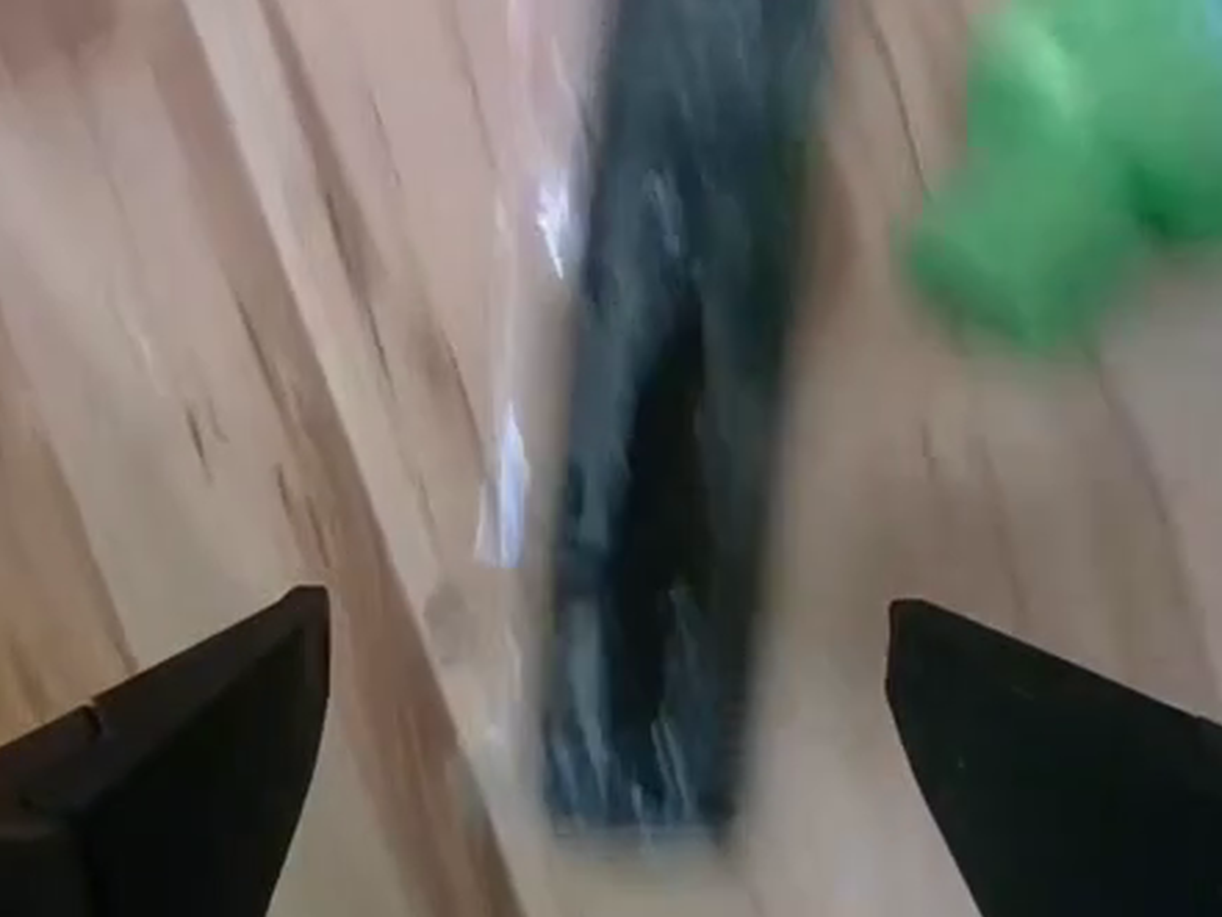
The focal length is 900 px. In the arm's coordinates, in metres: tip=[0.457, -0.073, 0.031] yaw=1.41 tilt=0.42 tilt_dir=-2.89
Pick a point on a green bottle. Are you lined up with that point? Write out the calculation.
Green bottle: at (1134, 117)
Spot straight below the gripper: (615, 650)
Error right in the image ≈ 0.051 m
Error up in the image ≈ 0.054 m
Image right, in the arm's axes = (cos(yaw), sin(yaw)) = (cos(1.41), sin(1.41)) = (0.160, 0.987)
Image up, in the arm's axes = (-sin(yaw), cos(yaw)) = (-0.987, 0.160)
Move = error right × image right + error up × image up = 0.051 × (0.160, 0.987) + 0.054 × (-0.987, 0.160) = (-0.045, 0.059) m
Target = tip + move = (0.457, -0.073) + (-0.045, 0.059) = (0.412, -0.014) m
Distance to move = √((-0.045)² + 0.059²) = 0.074 m
Lined up (within 0.02 m)? 0.074 ≥ 0.02, so no
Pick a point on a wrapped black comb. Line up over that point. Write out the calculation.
Wrapped black comb: at (677, 464)
Spot straight below the gripper: (615, 650)
Error right in the image ≈ 0.008 m
Error up in the image ≈ 0.024 m
Image right, in the arm's axes = (cos(yaw), sin(yaw)) = (cos(1.41), sin(1.41)) = (0.160, 0.987)
Image up, in the arm's axes = (-sin(yaw), cos(yaw)) = (-0.987, 0.160)
Move = error right × image right + error up × image up = 0.008 × (0.160, 0.987) + 0.024 × (-0.987, 0.160) = (-0.022, 0.012) m
Target = tip + move = (0.457, -0.073) + (-0.022, 0.012) = (0.435, -0.061) m
Distance to move = √((-0.022)² + 0.012²) = 0.025 m
Lined up to begin with (within 0.02 m)? 0.025 ≥ 0.02, so no
